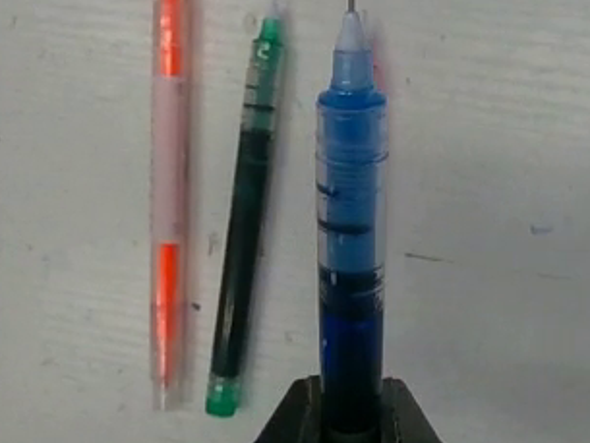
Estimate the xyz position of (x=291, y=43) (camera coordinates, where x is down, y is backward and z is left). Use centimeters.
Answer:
(-5.0, -21.7, 0.1)

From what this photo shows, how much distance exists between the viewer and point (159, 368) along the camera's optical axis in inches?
9.14

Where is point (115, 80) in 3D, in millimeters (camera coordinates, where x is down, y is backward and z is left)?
(-42, -235, 54)

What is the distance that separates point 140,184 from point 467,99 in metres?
0.101

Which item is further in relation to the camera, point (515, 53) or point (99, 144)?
point (99, 144)

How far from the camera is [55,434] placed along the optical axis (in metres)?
0.254

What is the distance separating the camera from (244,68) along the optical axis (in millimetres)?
222

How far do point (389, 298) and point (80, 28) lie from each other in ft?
0.406

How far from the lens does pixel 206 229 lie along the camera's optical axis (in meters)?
0.230

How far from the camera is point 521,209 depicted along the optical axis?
200mm

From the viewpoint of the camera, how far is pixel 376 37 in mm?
209

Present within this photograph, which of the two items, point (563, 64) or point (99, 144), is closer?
point (563, 64)

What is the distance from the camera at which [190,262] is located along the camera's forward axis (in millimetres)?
233

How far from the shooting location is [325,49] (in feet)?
0.702

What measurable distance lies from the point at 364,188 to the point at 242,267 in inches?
5.00

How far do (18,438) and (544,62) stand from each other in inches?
8.06

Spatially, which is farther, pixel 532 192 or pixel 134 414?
pixel 134 414
